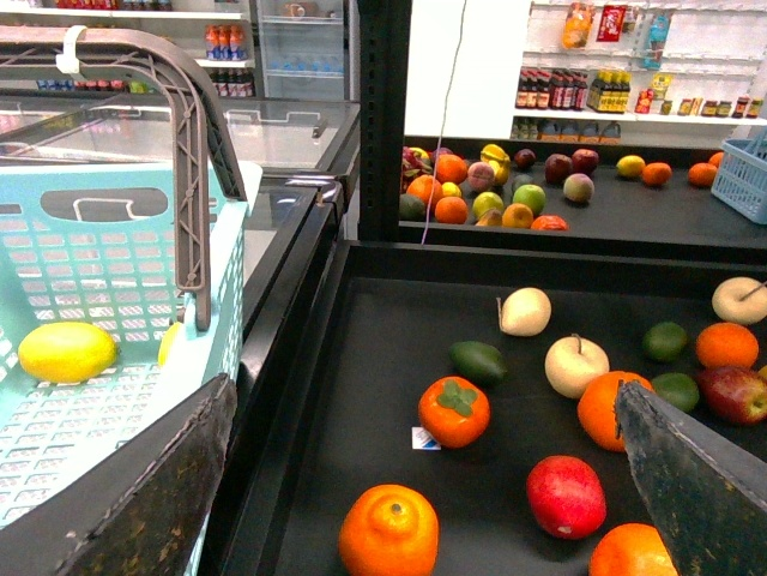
Tell me if the bright pale-yellow oval lemon is further right than the fingers. Answer yes or no.
no

Estimate the distance between the fingertips and the light-blue basket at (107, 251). In centimetres, please. Leave out the unit.
44.6

The bright pale-yellow oval lemon: still ahead of the fingertips after they advance 60 centimeters in the direction they face? Answer yes or no.
no

